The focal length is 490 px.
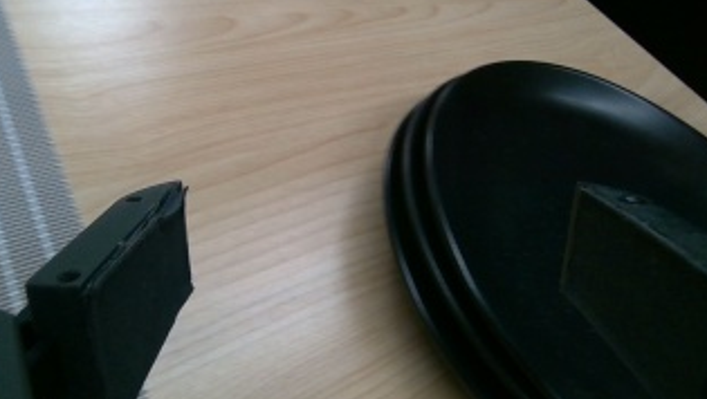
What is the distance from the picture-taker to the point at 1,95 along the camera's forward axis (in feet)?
0.624

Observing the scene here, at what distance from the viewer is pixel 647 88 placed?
412mm

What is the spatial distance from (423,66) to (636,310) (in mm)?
252

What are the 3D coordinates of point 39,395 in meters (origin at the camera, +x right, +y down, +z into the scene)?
(-0.041, 0.026, 0.062)

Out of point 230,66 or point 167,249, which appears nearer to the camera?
point 167,249

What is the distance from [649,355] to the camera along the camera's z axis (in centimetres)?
8.0

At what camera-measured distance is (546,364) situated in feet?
0.497

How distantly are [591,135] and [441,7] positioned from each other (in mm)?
161

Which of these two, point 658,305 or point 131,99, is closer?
point 658,305

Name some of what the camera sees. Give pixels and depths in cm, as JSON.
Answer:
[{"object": "plates", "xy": [577, 149], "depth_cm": 26.5}]

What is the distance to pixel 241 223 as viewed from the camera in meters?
0.197

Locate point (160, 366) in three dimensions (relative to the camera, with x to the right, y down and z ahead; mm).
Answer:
(-62, 54, 156)

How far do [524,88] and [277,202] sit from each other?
0.148 metres

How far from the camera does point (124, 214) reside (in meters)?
0.082

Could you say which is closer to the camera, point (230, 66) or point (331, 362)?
point (331, 362)

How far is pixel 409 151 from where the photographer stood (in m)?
0.199

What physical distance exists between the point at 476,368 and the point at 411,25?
0.250 metres

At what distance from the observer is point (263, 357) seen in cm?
16.9
